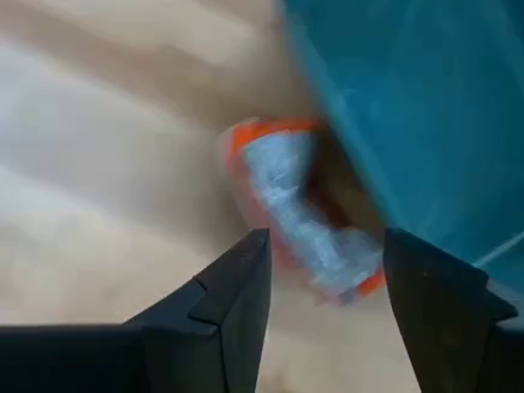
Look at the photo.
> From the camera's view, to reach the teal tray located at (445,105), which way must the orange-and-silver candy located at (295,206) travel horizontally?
right
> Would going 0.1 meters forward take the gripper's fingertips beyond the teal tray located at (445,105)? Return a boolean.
true
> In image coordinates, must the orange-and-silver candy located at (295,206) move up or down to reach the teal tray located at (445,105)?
up
